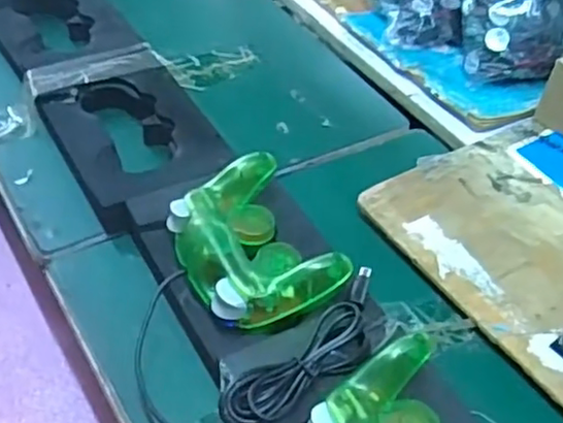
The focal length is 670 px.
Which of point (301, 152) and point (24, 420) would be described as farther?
point (301, 152)

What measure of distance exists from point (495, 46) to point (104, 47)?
41.5cm

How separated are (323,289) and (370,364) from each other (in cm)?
7.1

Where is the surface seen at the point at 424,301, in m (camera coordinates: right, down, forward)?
(0.114, 0.072, 0.536)

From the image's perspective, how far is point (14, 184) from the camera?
60.5 centimetres

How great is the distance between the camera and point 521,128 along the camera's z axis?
69.1cm

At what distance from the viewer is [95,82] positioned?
26.13 inches

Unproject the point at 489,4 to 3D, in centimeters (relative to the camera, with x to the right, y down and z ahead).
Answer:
(22.4, -22.3, 73.4)

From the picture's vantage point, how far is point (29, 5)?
0.756m

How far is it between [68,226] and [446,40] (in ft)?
1.603

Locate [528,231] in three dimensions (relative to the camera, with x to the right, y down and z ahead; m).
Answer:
(0.217, 0.018, 0.590)

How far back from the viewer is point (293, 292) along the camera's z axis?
1.573ft

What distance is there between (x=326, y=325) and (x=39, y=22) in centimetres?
50.9

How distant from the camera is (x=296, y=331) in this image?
459 millimetres

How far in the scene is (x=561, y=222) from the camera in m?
0.600

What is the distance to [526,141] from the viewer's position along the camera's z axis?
67.7 cm

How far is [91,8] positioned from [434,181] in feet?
1.403

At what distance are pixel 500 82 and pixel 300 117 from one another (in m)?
0.233

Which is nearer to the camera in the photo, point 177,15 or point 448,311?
point 448,311

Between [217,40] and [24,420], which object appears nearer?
[24,420]

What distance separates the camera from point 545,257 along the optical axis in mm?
569

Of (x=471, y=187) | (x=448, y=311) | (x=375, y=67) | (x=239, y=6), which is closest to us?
(x=448, y=311)

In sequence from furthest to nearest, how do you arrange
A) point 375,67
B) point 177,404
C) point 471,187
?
point 375,67
point 471,187
point 177,404
